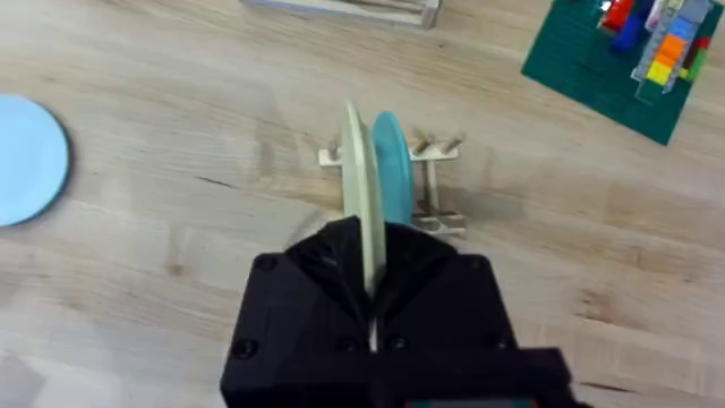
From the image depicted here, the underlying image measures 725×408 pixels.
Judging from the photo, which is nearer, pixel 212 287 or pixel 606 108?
pixel 212 287

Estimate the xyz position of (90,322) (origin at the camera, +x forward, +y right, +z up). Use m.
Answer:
(0.358, -0.240, -0.108)

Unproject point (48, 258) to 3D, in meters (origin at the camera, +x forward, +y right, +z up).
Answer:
(0.360, -0.278, -0.053)

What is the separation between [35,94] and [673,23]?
0.549m

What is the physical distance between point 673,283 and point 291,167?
1.244 ft

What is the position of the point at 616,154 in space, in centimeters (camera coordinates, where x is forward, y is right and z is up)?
(40.2, 24.2, 4.2)

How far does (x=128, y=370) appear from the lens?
0.358m

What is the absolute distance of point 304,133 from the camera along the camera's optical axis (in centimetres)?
38.3

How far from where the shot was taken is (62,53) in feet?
1.229

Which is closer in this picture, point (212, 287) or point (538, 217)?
point (212, 287)

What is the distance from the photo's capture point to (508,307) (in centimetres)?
38.4

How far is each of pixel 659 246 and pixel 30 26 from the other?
62.0 cm

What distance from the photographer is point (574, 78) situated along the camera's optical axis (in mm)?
403

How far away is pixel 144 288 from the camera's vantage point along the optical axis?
0.364m

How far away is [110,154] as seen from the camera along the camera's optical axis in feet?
1.216

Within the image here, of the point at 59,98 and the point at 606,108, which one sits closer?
the point at 59,98

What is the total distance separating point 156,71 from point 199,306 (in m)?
0.216

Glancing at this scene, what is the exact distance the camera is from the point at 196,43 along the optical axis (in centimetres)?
38.3

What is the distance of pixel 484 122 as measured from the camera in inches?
15.59

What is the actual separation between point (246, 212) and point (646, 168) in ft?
1.261

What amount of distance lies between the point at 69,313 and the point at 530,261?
414 millimetres
